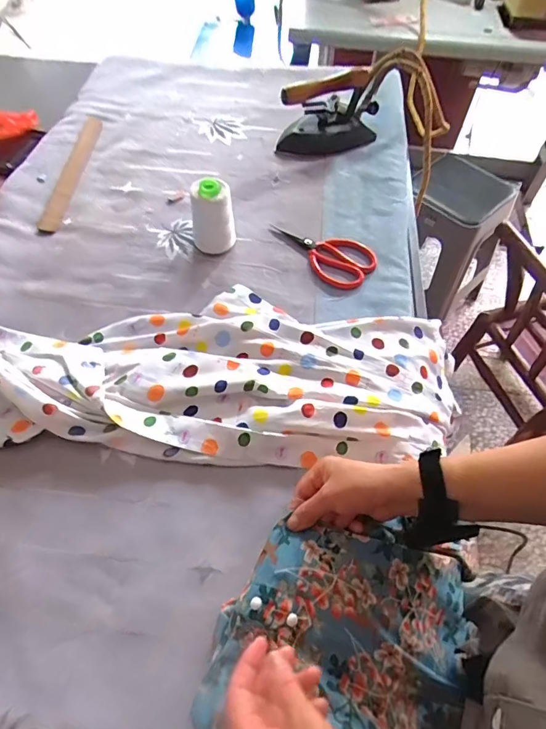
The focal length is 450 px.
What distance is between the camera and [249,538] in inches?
19.43

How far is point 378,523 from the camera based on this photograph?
18.16 inches

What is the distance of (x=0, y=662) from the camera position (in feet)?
1.394

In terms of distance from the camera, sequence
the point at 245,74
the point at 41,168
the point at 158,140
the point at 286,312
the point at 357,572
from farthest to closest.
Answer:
the point at 245,74
the point at 158,140
the point at 41,168
the point at 286,312
the point at 357,572

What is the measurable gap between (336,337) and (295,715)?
1.403ft

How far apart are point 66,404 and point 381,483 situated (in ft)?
1.247

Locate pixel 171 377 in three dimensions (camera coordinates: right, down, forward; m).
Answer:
(-0.130, 0.017, 0.582)

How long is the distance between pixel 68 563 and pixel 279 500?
0.231 m

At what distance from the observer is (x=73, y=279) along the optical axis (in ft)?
2.288

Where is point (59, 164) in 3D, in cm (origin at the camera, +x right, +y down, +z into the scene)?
(-40.4, -37.7, 85.5)

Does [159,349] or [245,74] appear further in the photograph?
[245,74]

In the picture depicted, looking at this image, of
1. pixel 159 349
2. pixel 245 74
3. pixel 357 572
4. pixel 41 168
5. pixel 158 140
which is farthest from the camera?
pixel 245 74

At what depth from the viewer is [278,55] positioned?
1899mm

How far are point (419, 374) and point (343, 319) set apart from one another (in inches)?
5.33

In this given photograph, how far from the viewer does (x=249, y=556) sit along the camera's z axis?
1.591ft

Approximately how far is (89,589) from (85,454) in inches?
5.98

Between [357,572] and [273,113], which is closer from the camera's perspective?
[357,572]

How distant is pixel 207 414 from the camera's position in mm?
570

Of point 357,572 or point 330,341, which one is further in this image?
point 330,341

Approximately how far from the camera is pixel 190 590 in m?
0.466

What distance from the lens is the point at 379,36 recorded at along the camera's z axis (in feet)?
5.226

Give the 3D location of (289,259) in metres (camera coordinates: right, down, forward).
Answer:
(0.028, -0.171, 0.737)

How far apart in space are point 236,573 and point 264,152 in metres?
0.789
